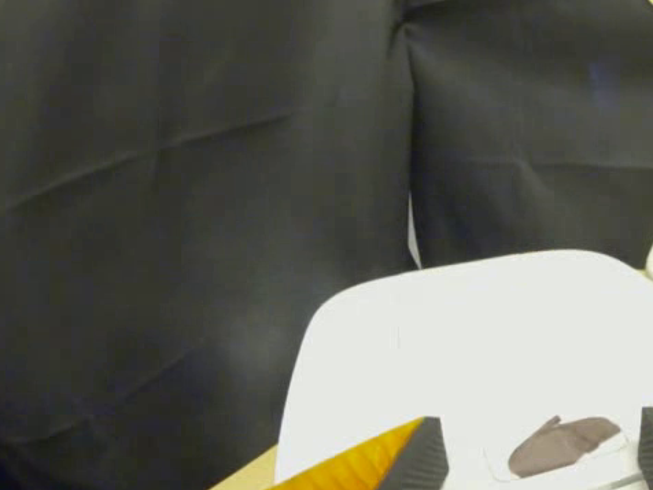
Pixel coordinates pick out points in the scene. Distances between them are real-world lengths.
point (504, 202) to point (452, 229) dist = 177 mm
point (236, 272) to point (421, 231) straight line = 483 mm
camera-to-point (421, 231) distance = 1083 mm
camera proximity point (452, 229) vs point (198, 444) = point (198, 444)
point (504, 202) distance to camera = 842 mm
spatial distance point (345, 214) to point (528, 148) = 427 mm
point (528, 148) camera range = 752 mm
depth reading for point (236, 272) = 876 mm
